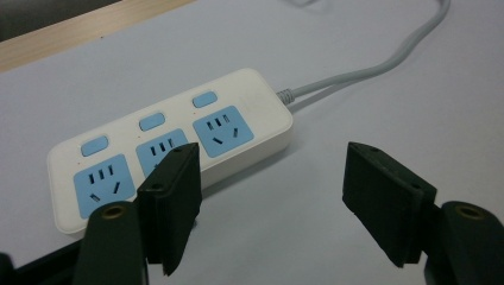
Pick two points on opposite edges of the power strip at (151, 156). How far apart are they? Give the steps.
Actual size ≈ 16.4 cm
Endpoints: (52, 196), (283, 104)
Size in pixels = √((283 − 52)² + (196 − 104)²) = 249 px
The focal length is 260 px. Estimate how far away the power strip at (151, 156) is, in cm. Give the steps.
Distance from the camera = focal length × actual size / size in pixels = 260 × 16.4 / 249 = 17.1 cm
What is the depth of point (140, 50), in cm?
27.4
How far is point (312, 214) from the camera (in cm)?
18.1
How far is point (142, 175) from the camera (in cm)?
16.6
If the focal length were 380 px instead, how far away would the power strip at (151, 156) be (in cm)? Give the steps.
Distance from the camera = focal length × actual size / size in pixels = 380 × 16.4 / 249 = 25.0 cm
